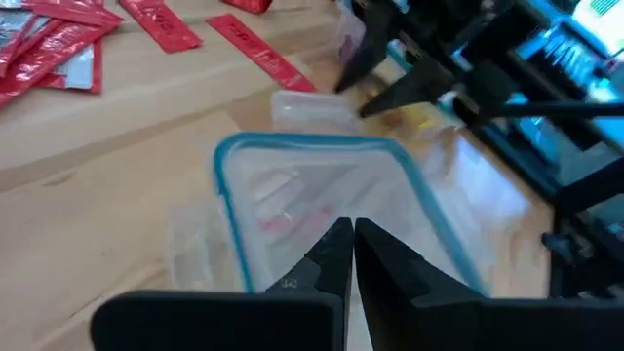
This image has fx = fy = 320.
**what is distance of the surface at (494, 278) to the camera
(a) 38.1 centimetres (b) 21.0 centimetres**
a

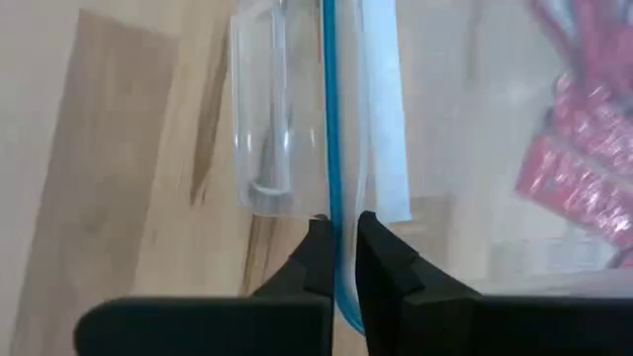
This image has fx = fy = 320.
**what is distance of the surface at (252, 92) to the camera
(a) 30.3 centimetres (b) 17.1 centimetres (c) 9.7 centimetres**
b

